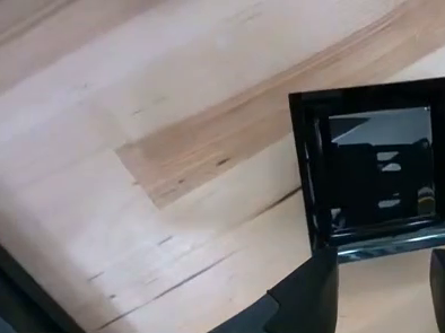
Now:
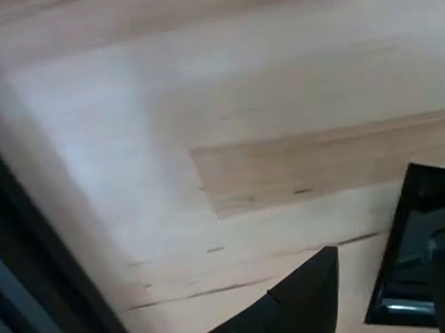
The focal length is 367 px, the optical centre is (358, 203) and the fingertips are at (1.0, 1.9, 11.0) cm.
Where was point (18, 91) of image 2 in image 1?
out of view
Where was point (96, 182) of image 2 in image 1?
[42, 202]
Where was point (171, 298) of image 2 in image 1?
[138, 304]
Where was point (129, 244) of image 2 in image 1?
[85, 257]
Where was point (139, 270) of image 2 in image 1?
[100, 281]
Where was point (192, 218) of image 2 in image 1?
[135, 214]
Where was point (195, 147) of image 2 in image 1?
[120, 145]
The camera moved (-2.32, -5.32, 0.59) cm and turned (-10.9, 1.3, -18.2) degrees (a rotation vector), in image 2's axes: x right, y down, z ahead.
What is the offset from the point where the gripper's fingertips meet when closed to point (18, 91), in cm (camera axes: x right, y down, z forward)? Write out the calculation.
Match in image 1: out of view, so can't triangulate
Depth ≈ 10.1 cm
Right of the camera = (x − centre x) × depth / focal length = (18 − 358) × 10.1 / 367 = -9.4 cm
Down from the camera = (y − centre y) × depth / focal length = (91 − 203) × 10.1 / 367 = -3.1 cm
Offset = (right, down, depth) − fingertips = (-9.4, -3.1, 10.1) − (1.0, 1.9, 11.0) = (-10.4, -5.0, -0.9) cm
If I closed now, would that point be between the fingertips? no
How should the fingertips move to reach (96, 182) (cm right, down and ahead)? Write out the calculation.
Match in image 1: (42, 202)
Lens distortion: small
With the camera's turn undone = (42, 202) rotated by (10.9, -1.3, 18.2) degrees = (41, 24)
Parallax in y = 24 − 182 = -158 px
Pixels from centre = 24 − 203 = -179 px
Depth = (focal length × move down − pixels from centre × move ahead) / parallax = (367 × (-5.32) − (-179) × 0.59) / (-158) = (-1952.44 − (-105.61)) / (-158) = -1846.83 / (-158) = 11.7 cm
Right of the camera = (x − centre x) × depth / focal length = (96 − 358) × 11.7 / 367 = -8.4 cm
Down from the camera = (y − centre y) × depth / focal length = (182 − 203) × 11.7 / 367 = -0.7 cm
Offset = (right, down, depth) − fingertips = (-8.4, -0.7, 11.7) − (1.0, 1.9, 11.0) = (-9.4, -2.6, 0.7) cm
If I closed now, would that point be between the fingertips? no
